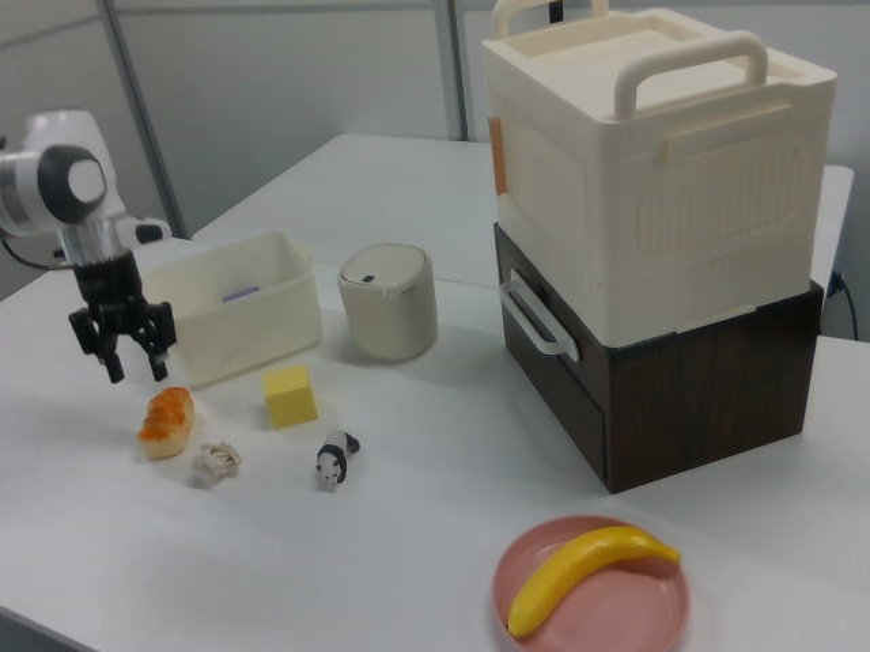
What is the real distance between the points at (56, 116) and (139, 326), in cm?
27.7
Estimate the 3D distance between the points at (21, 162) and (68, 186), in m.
0.054
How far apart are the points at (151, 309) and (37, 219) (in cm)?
19.3
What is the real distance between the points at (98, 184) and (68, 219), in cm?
6.2
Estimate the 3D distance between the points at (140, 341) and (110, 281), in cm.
8.8
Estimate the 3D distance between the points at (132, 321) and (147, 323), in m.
0.027
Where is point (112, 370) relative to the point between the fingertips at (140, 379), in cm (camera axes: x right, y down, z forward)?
-3.6, -1.3, -0.6
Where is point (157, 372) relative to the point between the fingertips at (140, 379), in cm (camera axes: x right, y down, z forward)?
3.0, -1.1, -2.4
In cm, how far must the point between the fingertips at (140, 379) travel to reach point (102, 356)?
5.8
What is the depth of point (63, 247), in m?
1.024
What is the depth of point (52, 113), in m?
0.969
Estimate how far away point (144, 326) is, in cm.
109.7
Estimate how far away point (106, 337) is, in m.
1.087
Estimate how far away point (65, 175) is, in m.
0.910
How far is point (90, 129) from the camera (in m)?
0.993
